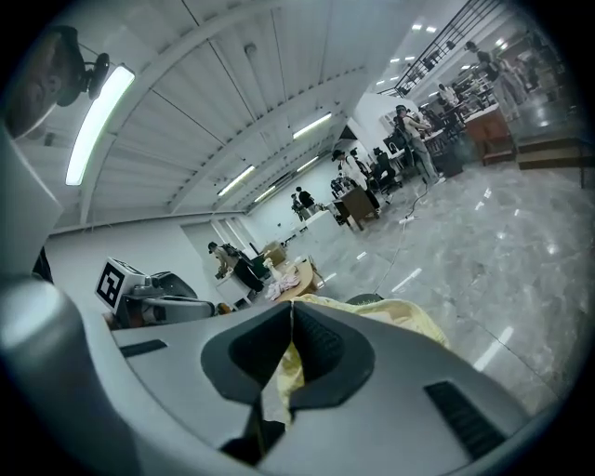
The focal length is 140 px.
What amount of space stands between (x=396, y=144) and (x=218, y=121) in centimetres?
414.5

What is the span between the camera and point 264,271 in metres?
4.11

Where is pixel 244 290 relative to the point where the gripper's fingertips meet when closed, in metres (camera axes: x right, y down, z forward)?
(-1.169, 1.268, 2.993)

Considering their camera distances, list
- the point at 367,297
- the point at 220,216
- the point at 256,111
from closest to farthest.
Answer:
the point at 367,297
the point at 256,111
the point at 220,216

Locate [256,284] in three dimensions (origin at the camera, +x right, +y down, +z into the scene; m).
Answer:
(-0.942, 1.233, 3.346)

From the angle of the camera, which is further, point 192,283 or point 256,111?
point 192,283

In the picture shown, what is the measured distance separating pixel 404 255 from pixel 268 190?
4.58 m

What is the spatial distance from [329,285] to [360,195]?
1.73 meters

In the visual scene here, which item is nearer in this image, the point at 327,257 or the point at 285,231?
the point at 327,257

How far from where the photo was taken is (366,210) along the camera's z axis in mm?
2495

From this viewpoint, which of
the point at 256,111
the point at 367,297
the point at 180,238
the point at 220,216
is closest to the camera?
the point at 367,297

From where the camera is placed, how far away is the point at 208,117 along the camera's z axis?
1583 mm

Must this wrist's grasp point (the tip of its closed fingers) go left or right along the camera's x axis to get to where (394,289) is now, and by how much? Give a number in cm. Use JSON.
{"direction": "right", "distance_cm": 88.3}

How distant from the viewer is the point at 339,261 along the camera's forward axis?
7.121ft

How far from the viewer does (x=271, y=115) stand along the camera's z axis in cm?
224.3

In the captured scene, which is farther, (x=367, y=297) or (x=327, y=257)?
(x=327, y=257)

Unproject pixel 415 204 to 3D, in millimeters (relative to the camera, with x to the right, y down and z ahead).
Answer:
(1988, -486, 1876)

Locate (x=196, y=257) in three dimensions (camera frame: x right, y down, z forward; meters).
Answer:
(-2.303, 0.533, 2.940)

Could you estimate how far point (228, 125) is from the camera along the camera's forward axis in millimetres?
1995

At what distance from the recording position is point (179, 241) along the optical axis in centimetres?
270.0

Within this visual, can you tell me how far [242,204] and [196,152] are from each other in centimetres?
299.5

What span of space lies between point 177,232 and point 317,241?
3564mm

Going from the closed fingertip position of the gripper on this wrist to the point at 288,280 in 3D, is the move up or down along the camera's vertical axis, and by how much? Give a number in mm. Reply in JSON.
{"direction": "down", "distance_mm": 390}

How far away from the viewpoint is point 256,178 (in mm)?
4336

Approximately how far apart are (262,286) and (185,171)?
3117mm

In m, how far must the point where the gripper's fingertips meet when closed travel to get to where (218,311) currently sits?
2.62

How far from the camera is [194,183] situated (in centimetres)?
249.8
